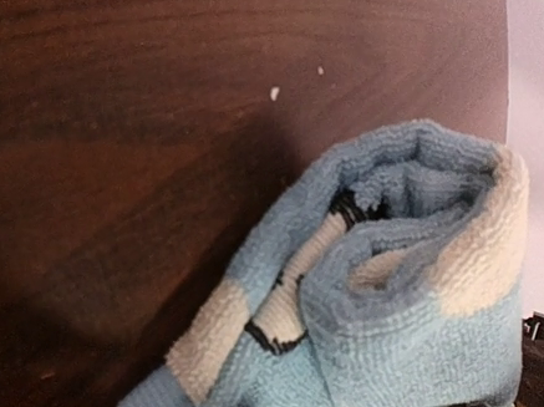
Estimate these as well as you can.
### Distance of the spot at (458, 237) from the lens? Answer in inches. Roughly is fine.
3in.

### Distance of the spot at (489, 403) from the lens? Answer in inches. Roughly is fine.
4in.

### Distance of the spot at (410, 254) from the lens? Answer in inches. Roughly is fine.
3in.

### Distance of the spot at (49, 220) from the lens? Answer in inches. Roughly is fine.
2in.

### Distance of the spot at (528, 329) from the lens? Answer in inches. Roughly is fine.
15in.

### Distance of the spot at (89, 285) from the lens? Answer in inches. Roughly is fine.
3in.

